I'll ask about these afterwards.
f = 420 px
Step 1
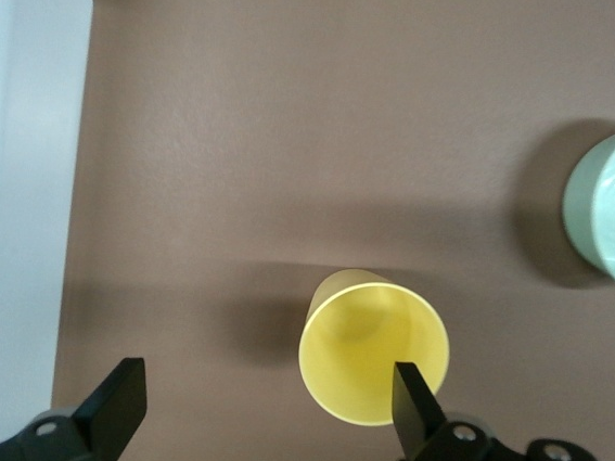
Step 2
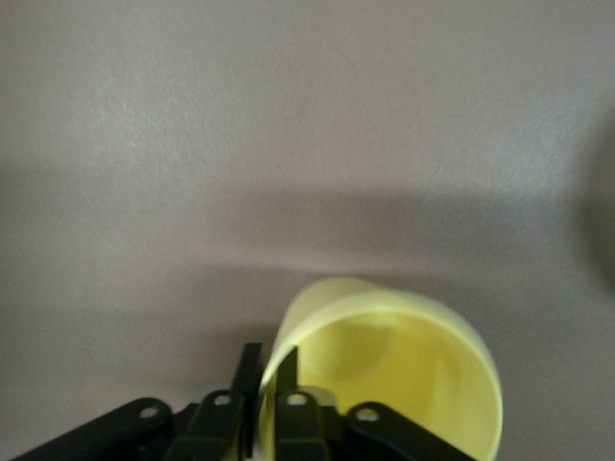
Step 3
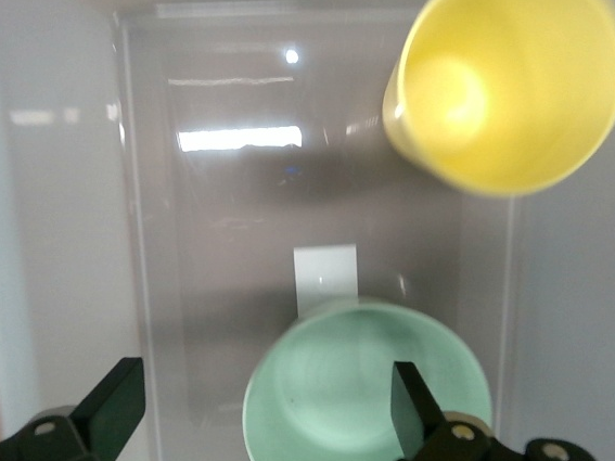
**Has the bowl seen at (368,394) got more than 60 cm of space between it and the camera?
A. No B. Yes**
A

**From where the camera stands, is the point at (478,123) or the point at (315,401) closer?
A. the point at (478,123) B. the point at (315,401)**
A

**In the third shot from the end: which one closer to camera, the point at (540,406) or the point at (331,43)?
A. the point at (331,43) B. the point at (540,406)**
A

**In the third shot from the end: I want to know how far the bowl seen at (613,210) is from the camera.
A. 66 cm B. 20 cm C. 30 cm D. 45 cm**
C

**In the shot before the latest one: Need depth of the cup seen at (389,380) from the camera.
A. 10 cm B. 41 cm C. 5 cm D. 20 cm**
D

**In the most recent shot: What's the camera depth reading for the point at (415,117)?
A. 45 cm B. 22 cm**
B

